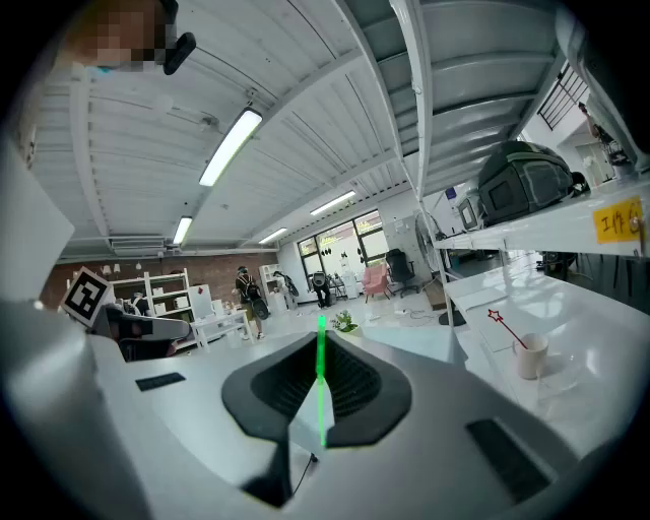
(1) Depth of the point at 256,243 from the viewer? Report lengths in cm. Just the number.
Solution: 509.3
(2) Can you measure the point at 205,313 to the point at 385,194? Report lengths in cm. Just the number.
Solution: 598.6
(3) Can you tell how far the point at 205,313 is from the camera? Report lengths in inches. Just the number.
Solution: 128.2
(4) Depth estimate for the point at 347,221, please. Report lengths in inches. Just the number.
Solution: 187.4
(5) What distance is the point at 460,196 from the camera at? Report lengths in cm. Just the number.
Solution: 64.5
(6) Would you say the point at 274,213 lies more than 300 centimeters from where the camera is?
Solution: Yes
